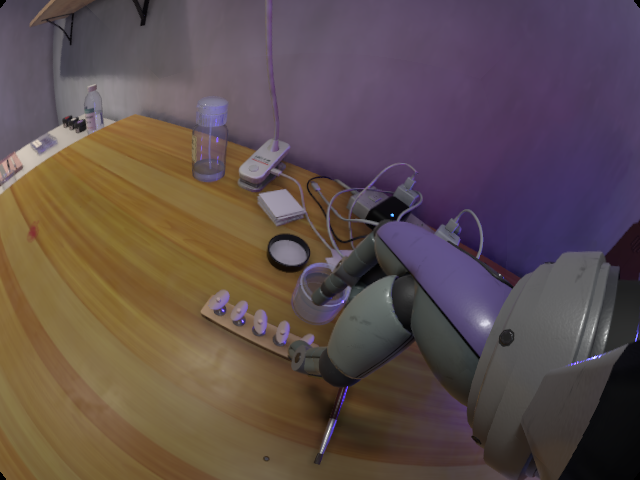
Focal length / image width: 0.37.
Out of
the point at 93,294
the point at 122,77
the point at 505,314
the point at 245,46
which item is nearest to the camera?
the point at 505,314

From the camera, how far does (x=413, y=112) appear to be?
1.161 feet

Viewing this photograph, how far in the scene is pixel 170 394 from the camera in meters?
0.146

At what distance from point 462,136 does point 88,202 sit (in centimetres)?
64.0

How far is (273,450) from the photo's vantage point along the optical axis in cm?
14.1

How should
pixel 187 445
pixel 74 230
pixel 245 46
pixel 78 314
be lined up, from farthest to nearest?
pixel 245 46 → pixel 74 230 → pixel 78 314 → pixel 187 445

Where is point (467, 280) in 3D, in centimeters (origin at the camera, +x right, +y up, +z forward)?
(4.3, -1.2, 6.0)

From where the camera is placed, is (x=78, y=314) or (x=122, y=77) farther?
(x=122, y=77)

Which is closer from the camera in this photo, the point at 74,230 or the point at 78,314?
the point at 78,314

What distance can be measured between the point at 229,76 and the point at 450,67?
428mm

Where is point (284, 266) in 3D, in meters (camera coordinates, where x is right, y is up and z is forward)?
(-0.041, -0.030, 0.270)

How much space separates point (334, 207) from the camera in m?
0.401

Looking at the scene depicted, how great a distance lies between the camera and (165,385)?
0.150 m

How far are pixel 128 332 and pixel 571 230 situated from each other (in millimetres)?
820

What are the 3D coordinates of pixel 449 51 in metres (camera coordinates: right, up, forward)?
(0.213, 0.310, 0.263)

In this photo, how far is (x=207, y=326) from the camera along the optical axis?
0.668ft

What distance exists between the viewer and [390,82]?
1.093 feet

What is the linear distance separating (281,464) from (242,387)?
0.079 meters

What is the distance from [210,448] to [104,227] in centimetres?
29.5

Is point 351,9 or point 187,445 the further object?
point 351,9

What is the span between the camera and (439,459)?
152 millimetres

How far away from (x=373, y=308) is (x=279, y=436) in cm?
16.8

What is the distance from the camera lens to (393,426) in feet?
0.583
